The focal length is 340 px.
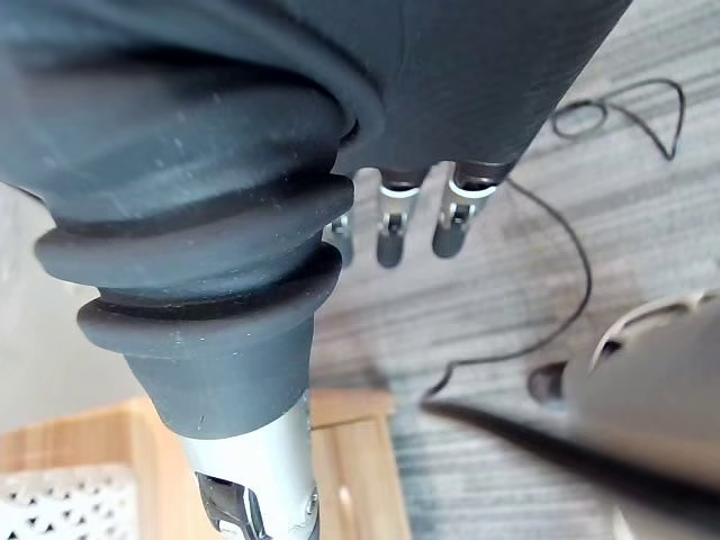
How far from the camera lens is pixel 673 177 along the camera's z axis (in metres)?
0.513

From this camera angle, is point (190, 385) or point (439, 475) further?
point (439, 475)

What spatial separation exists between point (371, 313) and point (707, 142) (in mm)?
587

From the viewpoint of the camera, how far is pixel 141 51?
3.4 centimetres

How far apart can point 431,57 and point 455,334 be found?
57.0 cm

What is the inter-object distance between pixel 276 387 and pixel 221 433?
1.6 centimetres

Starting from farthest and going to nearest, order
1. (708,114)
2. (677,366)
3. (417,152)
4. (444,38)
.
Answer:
(708,114), (677,366), (417,152), (444,38)

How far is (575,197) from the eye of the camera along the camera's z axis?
55.6 cm

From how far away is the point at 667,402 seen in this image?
171 mm

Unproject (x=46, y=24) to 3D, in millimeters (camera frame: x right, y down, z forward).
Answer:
(-29, -25, 31)

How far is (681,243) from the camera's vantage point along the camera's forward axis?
49.5 centimetres

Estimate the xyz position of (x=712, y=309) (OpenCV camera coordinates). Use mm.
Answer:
(220, 16, 203)

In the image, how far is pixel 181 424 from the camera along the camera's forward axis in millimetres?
69

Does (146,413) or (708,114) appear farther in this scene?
(708,114)

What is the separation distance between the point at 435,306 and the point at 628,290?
0.930ft

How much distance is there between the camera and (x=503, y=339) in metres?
0.556

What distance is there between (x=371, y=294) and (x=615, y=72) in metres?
0.561

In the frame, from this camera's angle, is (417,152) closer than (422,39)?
No

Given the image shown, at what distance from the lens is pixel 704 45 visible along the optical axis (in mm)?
523

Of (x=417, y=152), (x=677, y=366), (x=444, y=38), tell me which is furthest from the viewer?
(x=677, y=366)

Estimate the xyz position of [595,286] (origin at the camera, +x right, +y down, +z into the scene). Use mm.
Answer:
(378, 4, 524)

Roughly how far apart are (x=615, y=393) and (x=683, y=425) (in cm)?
8.3

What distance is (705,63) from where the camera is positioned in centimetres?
51.9
